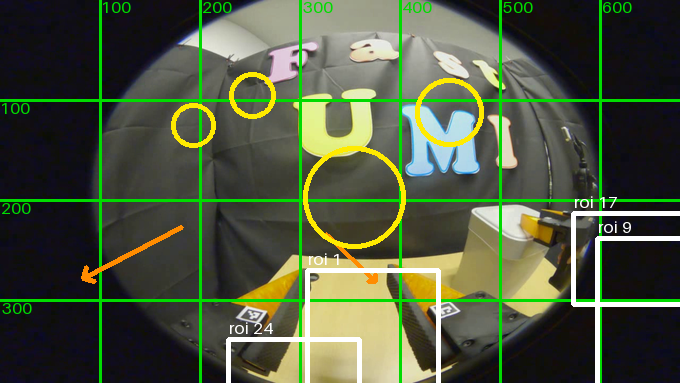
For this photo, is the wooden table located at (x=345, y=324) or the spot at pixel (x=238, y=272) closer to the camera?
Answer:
the wooden table located at (x=345, y=324)
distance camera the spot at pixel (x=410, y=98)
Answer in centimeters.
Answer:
roughly 59.8 centimeters
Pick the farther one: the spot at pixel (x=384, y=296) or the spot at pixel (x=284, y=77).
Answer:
the spot at pixel (x=284, y=77)
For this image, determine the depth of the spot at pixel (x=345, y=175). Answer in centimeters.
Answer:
roughly 67.3 centimeters
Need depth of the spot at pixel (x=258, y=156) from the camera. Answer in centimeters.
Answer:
roughly 69.0 centimeters
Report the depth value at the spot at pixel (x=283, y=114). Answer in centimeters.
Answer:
roughly 65.4 centimeters
